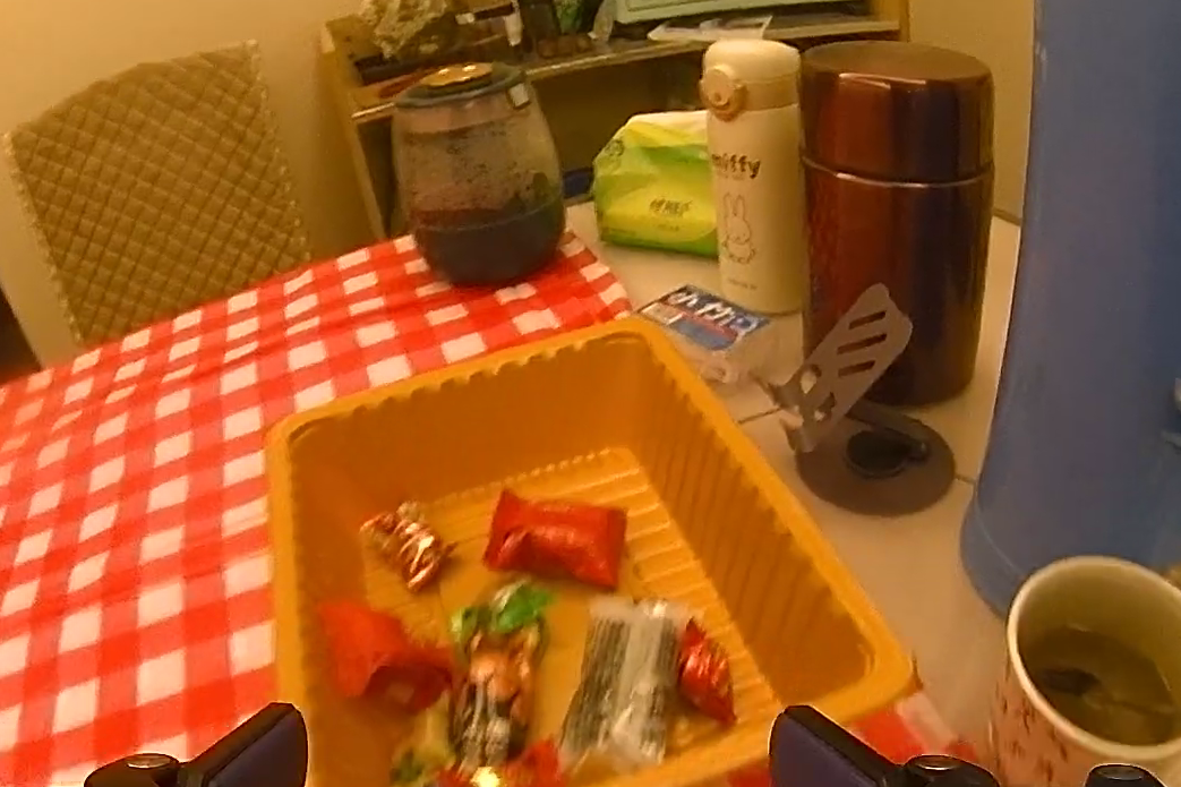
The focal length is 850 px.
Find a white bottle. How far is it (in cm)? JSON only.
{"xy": [752, 80], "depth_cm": 45.7}
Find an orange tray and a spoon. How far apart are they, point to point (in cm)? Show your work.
Orange tray: at (600, 412), depth ≈ 46.8 cm
Spoon: at (1066, 683), depth ≈ 27.5 cm
Difference across the image ≈ 20.6 cm
Depth difference = 46.8 - 27.5 = 19.3 cm
Distance = √(difference across the image² + depth difference²) = √(20.6² + 19.3²) = 28.2 cm
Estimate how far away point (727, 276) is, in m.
0.566
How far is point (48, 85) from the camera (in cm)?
117.9
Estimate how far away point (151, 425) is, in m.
0.598
